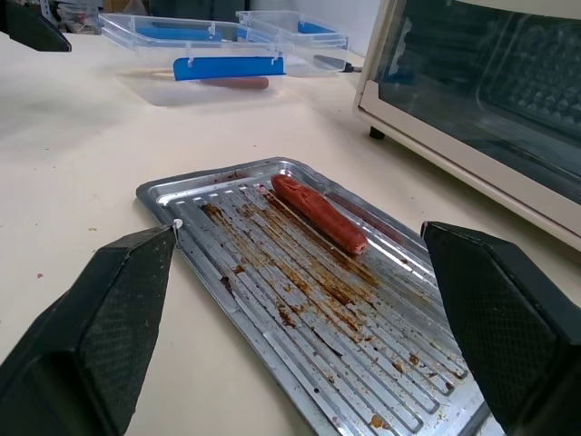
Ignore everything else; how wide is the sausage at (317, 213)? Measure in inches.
0.8
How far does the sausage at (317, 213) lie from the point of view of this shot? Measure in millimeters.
254
